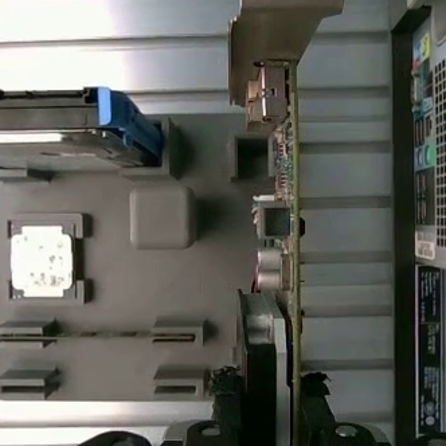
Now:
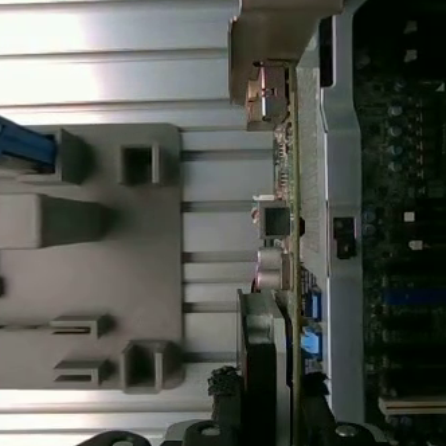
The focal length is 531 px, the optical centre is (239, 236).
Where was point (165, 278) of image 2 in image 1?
hidden
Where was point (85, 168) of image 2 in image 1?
[184, 162]
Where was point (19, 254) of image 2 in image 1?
[113, 255]
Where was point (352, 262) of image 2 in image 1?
out of view
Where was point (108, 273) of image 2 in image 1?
[208, 275]
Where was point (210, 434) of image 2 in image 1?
on the gripper
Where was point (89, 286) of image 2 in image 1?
[187, 289]
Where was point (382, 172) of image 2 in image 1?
out of view
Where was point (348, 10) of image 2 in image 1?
out of view
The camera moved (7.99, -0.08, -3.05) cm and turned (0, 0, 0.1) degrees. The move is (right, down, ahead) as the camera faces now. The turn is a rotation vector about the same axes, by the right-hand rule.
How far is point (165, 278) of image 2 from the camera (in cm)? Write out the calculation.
Same point in image 1: hidden, so can't triangulate
Depth ≈ 41.2 cm
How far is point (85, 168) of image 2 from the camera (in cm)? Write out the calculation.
Same point in image 1: (184, 162)
Lens distortion: small
Corrected for the turn = (184, 162) rotated by (0, 0, -0.1) degrees = (184, 162)
Parallax in x = 184 − 85 = 99 px
Pixels from centre = 184 − 239 = -55 px
Depth = (focal length × move right − pixels from centre × move ahead) / parallax = (531 × 7.99 − (-55) × (-3.05)) / 99 = (4242.69 − 167.75) / 99 = 4074.94 / 99 = 41.2 cm
